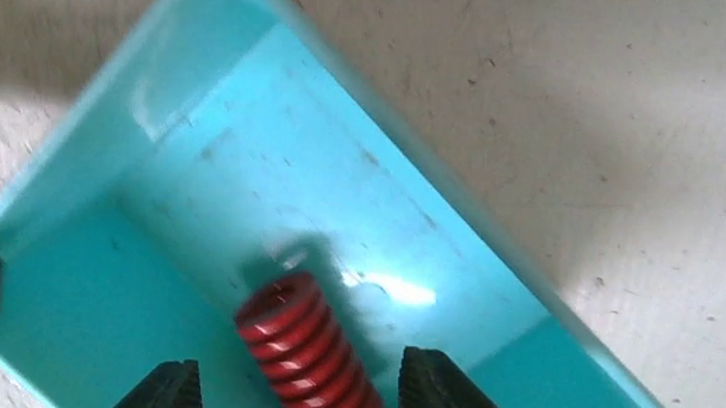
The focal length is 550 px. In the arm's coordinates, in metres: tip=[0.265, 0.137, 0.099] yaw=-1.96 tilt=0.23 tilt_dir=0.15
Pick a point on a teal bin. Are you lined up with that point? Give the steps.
Teal bin: pixel (226, 159)
Spot straight below the gripper: (326, 223)
Offset right in the picture ≈ -0.032 m
Offset up in the picture ≈ 0.021 m
Picture right, in the arm's axes = (cos(yaw), sin(yaw)) = (cos(-1.96), sin(-1.96)) = (-0.379, -0.925)
Picture up, in the arm's axes = (-sin(yaw), cos(yaw)) = (0.925, -0.379)
Move = offset right * picture right + offset up * picture up = -0.032 * (-0.379, -0.925) + 0.021 * (0.925, -0.379) = (0.032, 0.022) m
Goal = tip + move = (0.265, 0.137) + (0.032, 0.022) = (0.297, 0.159) m
Distance to move = sqrt(0.032^2 + 0.022^2) = 0.039 m
Lined up (within 0.02 m)? 0.039 >= 0.02, so no
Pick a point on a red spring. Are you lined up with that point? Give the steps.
Red spring: pixel (288, 327)
Spot straight below the gripper: (326, 223)
Offset right in the picture ≈ -0.009 m
Offset up in the picture ≈ -0.021 m
Picture right, in the arm's axes = (cos(yaw), sin(yaw)) = (cos(-1.96), sin(-1.96)) = (-0.379, -0.925)
Picture up, in the arm's axes = (-sin(yaw), cos(yaw)) = (0.925, -0.379)
Move = offset right * picture right + offset up * picture up = -0.009 * (-0.379, -0.925) + (-0.021) * (0.925, -0.379) = (-0.016, 0.016) m
Goal = tip + move = (0.265, 0.137) + (-0.016, 0.016) = (0.249, 0.153) m
Distance to move = sqrt((-0.016)^2 + 0.016^2) = 0.023 m
Lined up (within 0.02 m)? 0.023 >= 0.02, so no
